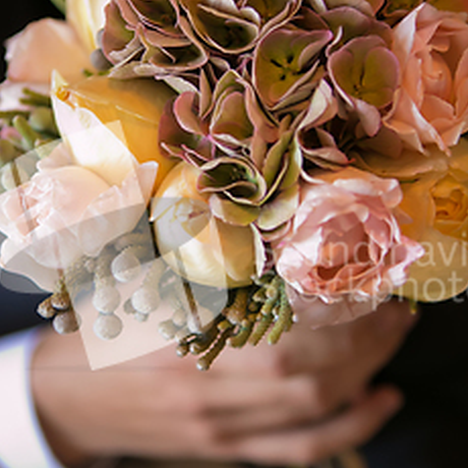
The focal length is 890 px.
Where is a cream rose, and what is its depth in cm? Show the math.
Position in the image: (64, 216)
Edges: (1, 247), (153, 173)
Apparent size = sqrt((153 - 1)**2 + (247 - 173)**2) = 169 px
Real size ~ 6.1 cm
Depth = focal length * real size / apparent size = 890 * 6.1 / 169 = 32.1 cm
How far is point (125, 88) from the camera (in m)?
0.34
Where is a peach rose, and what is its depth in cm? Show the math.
Position in the image: (434, 82)
Edges: (424, 151), (444, 13)
Apparent size = sqrt((444 - 424)**2 + (151 - 13)**2) = 139 px
Real size ~ 5.2 cm
Depth = focal length * real size / apparent size = 890 * 5.2 / 139 = 33.3 cm
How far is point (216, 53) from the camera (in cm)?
33.5
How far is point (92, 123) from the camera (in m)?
0.33
